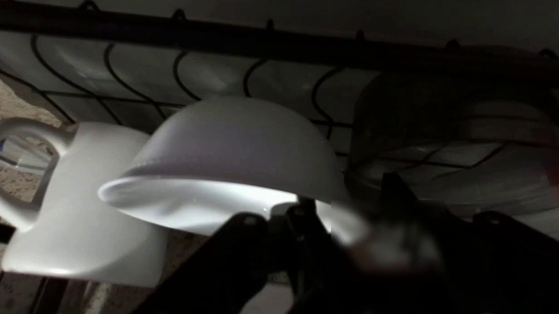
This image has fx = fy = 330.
<question>Which lies at a shorter distance from the camera: the white mug located at 88,202 or point 544,54?</question>
<answer>point 544,54</answer>
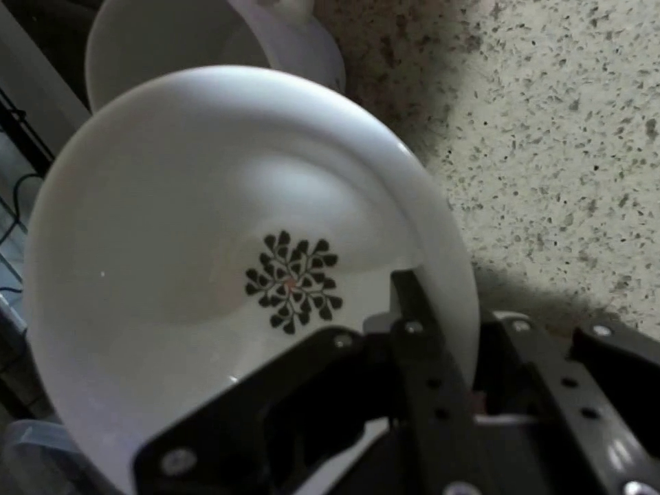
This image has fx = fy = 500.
<question>Which lies at a shorter distance from the camera: point 17,157 or the bowl located at 163,206?</question>
<answer>the bowl located at 163,206</answer>
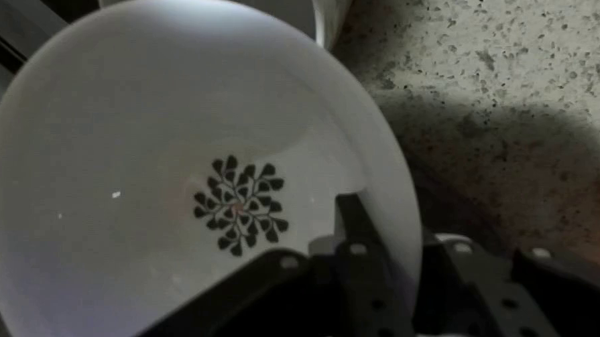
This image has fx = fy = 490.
<question>Which lies at a shorter distance from the camera: the bowl located at 161,105 or point 552,75?</question>
<answer>the bowl located at 161,105</answer>
